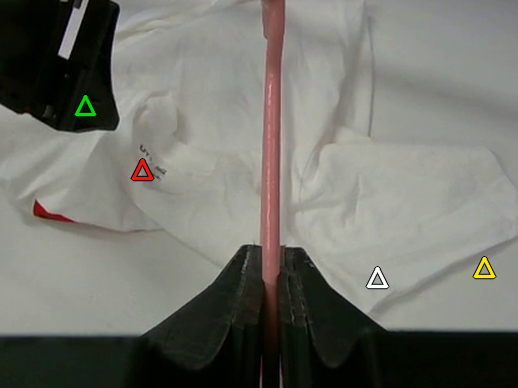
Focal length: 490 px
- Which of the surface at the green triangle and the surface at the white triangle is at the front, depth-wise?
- the surface at the green triangle
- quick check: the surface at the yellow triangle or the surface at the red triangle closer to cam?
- the surface at the yellow triangle
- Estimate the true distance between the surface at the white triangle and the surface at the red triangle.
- 26.0 centimetres
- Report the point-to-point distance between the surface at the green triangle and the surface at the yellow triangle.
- 34.7 centimetres
